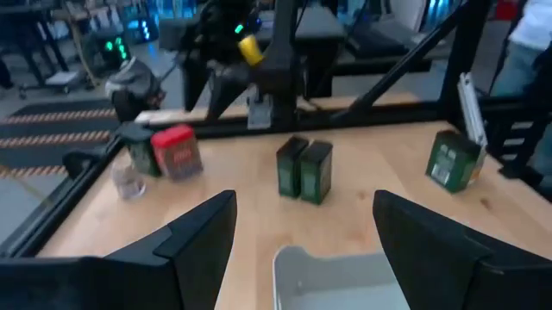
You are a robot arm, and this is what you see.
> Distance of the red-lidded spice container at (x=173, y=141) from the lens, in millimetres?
Looks like 454 millimetres.
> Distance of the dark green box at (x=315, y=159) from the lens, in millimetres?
Looks like 384 millimetres.
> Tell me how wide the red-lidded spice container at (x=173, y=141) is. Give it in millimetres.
68 millimetres wide.
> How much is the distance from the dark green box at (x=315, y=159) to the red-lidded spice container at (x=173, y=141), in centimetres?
They're about 23.3 centimetres apart.
